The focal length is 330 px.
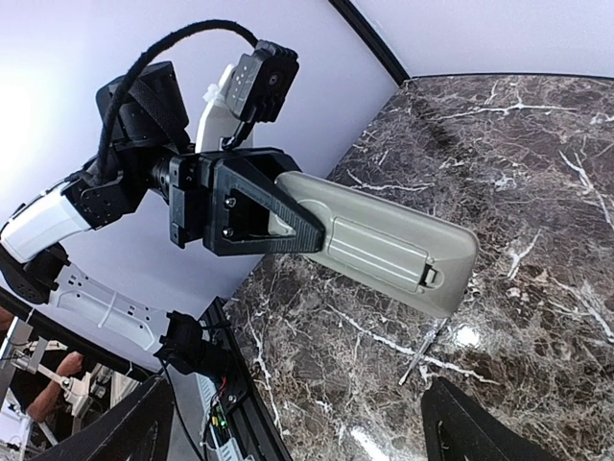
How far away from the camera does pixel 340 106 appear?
28.61 inches

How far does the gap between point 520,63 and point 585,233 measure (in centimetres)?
37.9

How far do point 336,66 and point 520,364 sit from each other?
0.692 m

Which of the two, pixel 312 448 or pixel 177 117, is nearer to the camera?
pixel 177 117

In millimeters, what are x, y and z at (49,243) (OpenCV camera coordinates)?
(-301, 14, 320)

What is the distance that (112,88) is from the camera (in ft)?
0.708

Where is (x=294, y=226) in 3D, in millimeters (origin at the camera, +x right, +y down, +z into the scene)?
(-2, -3, 192)

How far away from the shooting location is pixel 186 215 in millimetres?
210

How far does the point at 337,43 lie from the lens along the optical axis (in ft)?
2.246

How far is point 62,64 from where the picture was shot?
0.469 m

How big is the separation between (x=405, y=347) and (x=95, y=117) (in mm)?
653

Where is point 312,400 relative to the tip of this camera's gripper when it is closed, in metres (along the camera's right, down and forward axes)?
(0.019, 0.175, 0.308)

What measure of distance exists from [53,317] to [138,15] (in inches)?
26.85

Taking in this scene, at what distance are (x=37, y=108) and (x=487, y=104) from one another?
0.836 meters

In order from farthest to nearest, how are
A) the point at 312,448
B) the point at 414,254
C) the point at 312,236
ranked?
the point at 312,448 > the point at 312,236 > the point at 414,254

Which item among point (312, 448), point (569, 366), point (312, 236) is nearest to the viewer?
point (312, 236)

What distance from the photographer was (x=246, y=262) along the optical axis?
29.94 inches

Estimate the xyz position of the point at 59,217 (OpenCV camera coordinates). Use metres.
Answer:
(-0.258, -0.015, 0.291)

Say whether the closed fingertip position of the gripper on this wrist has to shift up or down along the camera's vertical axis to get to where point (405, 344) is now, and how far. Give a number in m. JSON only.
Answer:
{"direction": "down", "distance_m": 0.082}

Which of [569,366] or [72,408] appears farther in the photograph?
[72,408]

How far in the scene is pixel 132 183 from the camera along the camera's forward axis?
274 mm

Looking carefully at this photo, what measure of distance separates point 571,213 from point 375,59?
61.9 cm

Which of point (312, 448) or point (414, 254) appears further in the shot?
point (312, 448)

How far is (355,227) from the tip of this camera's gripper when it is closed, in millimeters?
102

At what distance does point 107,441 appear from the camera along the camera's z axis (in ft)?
0.182

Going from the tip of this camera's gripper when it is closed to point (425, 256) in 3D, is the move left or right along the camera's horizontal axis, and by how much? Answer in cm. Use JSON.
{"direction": "right", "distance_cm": 6.2}

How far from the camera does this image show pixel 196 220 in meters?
0.216
